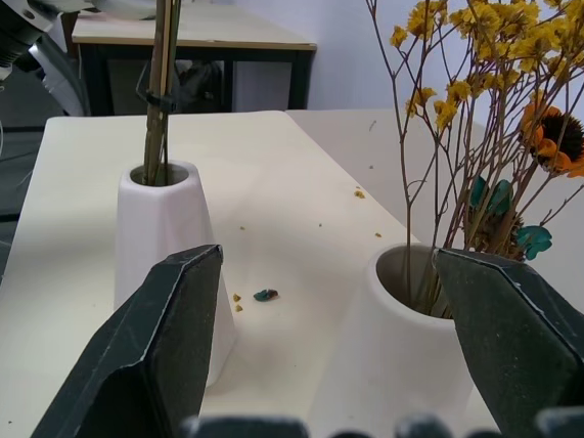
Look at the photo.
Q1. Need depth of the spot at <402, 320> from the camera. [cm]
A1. 16.9 centimetres

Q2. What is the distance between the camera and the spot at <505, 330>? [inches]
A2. 2.9 inches

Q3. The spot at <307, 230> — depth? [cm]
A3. 46.8 centimetres

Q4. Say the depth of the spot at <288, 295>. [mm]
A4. 373 millimetres

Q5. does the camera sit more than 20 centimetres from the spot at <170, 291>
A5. no

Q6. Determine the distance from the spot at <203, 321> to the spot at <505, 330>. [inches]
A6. 2.3 inches

